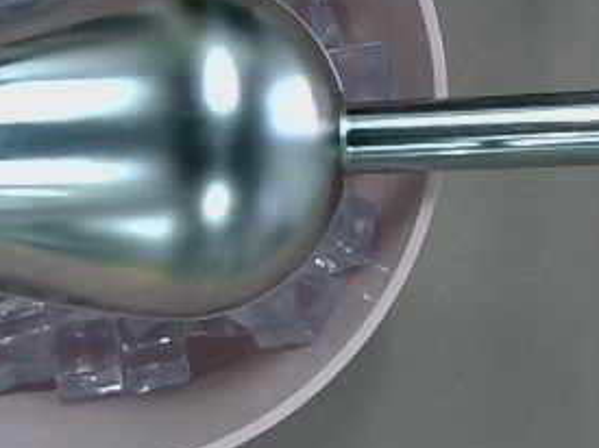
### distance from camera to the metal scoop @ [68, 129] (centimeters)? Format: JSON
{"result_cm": 25.1}

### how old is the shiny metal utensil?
can't tell from the photo

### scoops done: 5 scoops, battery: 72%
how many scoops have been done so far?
5 scoops have been done so far.

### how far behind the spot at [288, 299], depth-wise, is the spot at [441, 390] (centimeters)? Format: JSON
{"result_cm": 7.5}

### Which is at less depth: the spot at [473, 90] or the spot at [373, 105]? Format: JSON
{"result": "spot at [373, 105]"}

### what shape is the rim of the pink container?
round and curved

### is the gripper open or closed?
can't tell, no gripper fingers are visible

